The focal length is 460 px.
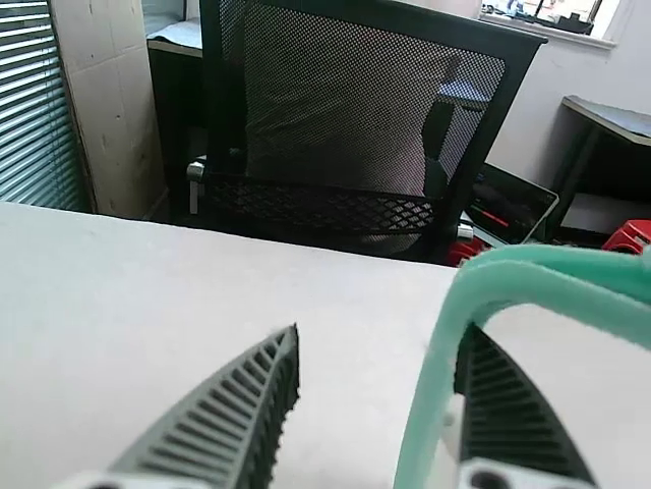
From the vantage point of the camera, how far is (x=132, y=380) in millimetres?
302

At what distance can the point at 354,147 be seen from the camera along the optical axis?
685mm

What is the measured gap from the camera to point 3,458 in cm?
24.3

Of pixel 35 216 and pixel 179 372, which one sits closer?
pixel 179 372

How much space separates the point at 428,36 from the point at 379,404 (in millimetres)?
447

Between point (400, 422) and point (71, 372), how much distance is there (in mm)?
217

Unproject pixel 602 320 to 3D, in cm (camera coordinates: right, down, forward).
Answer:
(6.2, 1.7, 10.3)

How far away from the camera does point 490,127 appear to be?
24.65 inches

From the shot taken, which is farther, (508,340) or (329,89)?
(329,89)

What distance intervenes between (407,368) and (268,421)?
0.886ft

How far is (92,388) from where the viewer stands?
11.48 inches

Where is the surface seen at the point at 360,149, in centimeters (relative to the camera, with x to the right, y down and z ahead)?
(5.2, -14.3, 68.7)

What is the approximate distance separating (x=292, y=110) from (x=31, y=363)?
0.47 m

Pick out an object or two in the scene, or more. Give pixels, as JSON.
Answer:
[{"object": "desk", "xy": [610, 113]}, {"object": "black mesh chair", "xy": [346, 133]}]

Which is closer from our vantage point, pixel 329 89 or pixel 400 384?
pixel 400 384

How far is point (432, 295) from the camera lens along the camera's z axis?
0.44 metres

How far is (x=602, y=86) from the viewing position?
6.399 ft

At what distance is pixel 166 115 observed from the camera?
1.39 m
